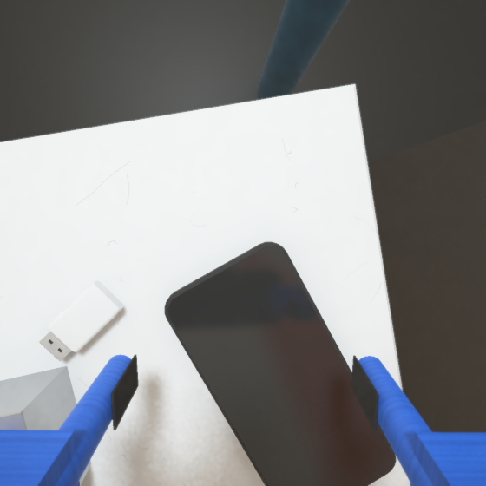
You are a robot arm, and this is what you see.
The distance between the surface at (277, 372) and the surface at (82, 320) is 3.9 inches.
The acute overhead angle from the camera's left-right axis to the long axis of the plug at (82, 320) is 44°.
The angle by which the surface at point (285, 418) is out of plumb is 90°.
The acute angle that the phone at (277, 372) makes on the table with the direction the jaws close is 61°.
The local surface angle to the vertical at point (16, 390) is 0°.
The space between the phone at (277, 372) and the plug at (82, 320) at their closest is 0.8 inches.
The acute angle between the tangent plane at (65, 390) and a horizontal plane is 90°.
